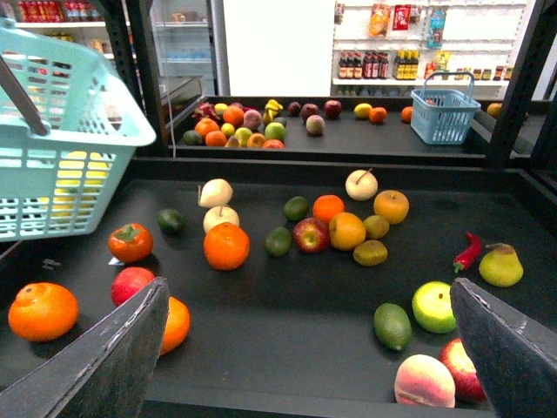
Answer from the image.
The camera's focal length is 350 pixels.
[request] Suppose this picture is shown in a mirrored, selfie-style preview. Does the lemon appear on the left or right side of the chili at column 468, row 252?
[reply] Right
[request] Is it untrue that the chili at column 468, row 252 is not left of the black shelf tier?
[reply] No
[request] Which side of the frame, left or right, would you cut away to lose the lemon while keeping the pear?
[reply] Left
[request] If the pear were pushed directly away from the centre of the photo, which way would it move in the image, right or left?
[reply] Right
